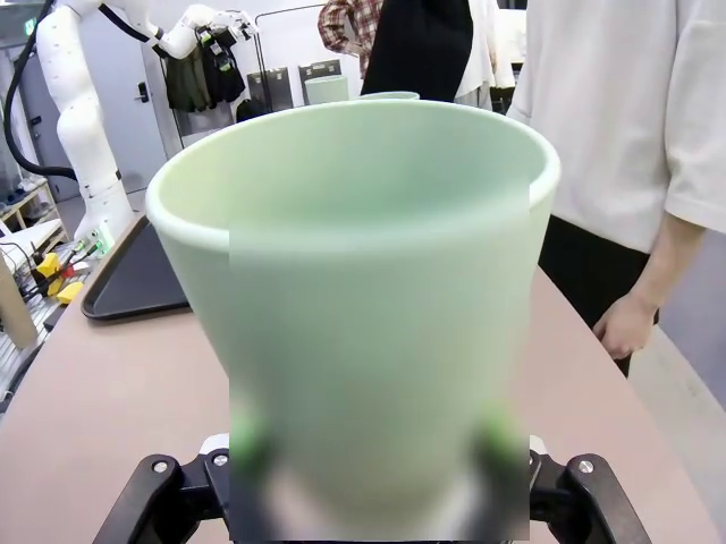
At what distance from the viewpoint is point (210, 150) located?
0.297 ft

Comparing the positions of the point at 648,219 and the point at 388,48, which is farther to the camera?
the point at 388,48

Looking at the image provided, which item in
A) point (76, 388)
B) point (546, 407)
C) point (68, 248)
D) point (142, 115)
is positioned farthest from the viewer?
point (142, 115)

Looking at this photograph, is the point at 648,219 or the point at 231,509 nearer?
the point at 231,509

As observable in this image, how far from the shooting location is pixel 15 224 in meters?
2.40

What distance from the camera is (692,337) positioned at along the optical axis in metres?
1.33

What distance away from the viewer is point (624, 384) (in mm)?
267

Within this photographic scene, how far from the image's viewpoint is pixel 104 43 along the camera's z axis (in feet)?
10.18

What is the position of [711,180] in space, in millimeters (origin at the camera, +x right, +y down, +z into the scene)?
(394, -116, 335)

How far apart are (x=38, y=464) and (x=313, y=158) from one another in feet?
1.20

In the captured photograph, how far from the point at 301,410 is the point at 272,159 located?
0.219ft

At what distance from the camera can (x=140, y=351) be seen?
36.9cm

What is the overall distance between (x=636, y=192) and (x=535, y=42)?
31.9 cm

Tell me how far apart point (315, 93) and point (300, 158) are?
2.365ft

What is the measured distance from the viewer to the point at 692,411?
1.06 meters

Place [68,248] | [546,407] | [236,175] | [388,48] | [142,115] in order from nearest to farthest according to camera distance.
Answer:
[236,175] → [546,407] → [68,248] → [388,48] → [142,115]

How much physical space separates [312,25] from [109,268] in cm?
388.1

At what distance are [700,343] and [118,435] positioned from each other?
189.9cm

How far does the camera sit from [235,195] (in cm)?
10.0

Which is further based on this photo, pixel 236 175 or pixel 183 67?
pixel 183 67

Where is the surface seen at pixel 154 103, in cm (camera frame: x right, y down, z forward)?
(-213.6, -182.0, 351.9)

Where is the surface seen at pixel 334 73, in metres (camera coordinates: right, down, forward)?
(-0.316, -2.131, 3.798)

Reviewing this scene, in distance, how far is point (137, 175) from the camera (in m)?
3.96
